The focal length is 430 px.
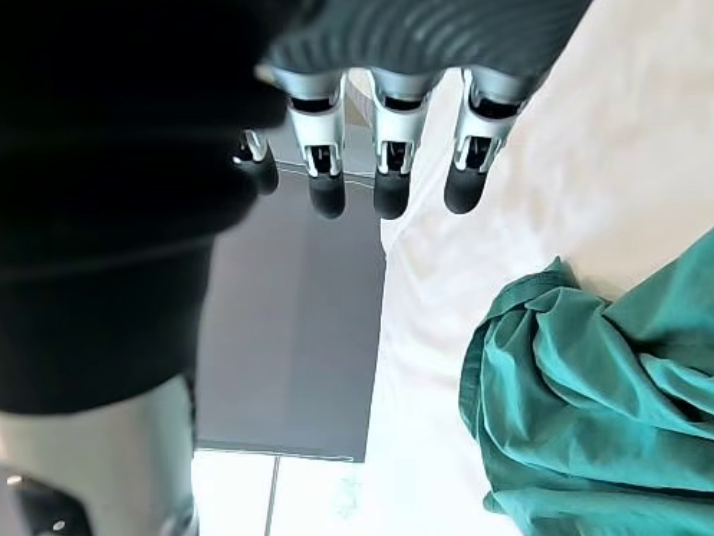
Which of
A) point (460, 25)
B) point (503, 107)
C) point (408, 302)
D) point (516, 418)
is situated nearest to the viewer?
point (460, 25)

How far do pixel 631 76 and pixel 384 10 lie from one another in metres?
0.279

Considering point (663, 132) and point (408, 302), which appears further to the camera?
point (408, 302)

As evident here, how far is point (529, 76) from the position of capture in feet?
0.283

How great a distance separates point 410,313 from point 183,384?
657 millimetres

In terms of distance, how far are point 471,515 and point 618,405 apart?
24.2 centimetres

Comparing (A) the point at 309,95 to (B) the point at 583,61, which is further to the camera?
(B) the point at 583,61

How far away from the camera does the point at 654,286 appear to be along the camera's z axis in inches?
8.03

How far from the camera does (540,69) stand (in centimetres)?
8.4

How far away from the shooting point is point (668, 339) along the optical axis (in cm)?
19.0

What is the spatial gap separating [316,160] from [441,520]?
429 millimetres

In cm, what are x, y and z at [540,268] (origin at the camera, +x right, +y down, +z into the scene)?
(14.6, 0.0, 34.4)

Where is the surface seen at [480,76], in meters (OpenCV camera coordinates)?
(0.025, -0.038, 0.092)

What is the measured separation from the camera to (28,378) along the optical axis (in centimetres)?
5.3

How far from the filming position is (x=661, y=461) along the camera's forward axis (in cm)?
17.7

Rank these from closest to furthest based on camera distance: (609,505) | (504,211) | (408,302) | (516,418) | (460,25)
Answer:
(460,25)
(609,505)
(516,418)
(504,211)
(408,302)

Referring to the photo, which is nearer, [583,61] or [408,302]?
[583,61]

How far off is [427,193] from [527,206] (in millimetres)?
348

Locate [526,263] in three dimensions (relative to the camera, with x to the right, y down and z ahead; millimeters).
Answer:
(143, -3, 367)

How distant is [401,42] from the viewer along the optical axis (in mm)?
71

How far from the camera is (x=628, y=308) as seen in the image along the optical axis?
21.4 cm

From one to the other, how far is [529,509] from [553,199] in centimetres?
22.6

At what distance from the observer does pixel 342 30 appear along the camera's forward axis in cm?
6.7
